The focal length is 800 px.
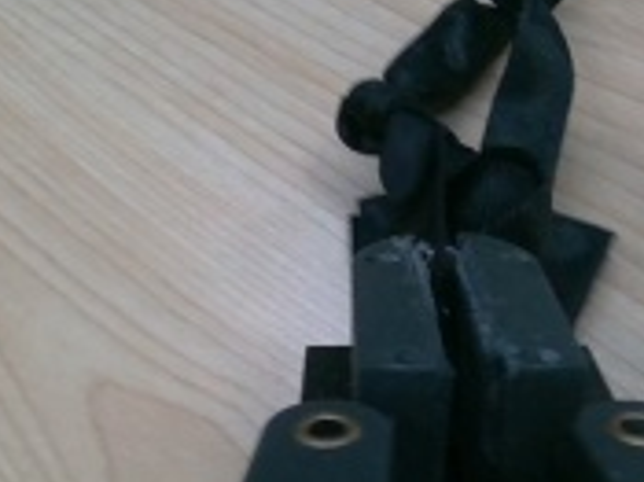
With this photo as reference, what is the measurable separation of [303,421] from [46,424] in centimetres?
8.4

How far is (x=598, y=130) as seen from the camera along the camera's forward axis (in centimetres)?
16.0

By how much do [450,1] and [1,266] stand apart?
4.61 inches

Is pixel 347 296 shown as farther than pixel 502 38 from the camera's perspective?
No

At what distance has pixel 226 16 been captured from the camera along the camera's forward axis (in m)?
0.203

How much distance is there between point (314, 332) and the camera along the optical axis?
142 mm

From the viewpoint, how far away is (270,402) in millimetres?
135

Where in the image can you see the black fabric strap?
(487, 101)

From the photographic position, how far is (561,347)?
77 mm

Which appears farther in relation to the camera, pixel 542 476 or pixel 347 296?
pixel 347 296

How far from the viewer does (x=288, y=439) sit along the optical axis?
6.9cm

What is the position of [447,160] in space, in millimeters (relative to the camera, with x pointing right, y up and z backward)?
(21, 14, -134)

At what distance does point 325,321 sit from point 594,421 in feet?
0.253

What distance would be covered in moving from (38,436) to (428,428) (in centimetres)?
8.7

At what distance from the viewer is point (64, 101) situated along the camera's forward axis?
7.60 inches

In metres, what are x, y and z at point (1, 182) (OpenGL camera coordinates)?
(-0.069, 0.013, -0.179)

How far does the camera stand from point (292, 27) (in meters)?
0.196

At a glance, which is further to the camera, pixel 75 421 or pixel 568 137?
pixel 568 137
